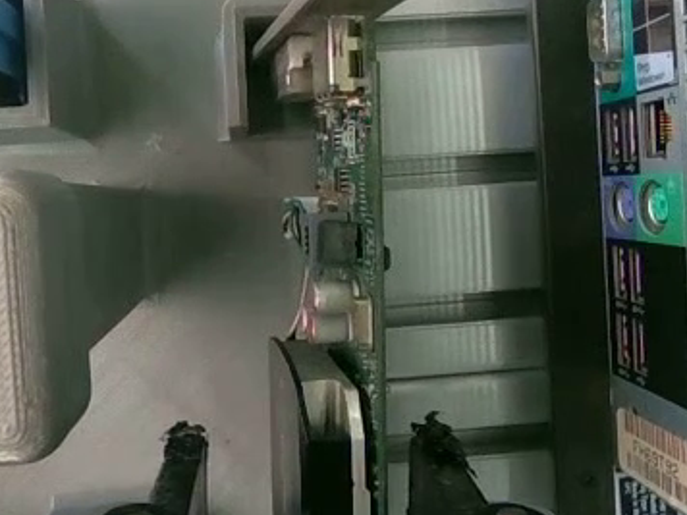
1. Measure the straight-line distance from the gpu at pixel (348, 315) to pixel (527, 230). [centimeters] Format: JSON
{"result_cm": 9.7}
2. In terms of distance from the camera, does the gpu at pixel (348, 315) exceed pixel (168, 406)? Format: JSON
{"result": false}
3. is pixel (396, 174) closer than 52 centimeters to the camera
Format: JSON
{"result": true}
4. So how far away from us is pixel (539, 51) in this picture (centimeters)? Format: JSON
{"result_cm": 20.3}
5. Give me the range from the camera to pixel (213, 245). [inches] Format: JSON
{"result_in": 8.3}
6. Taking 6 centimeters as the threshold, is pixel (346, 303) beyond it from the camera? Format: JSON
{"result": true}
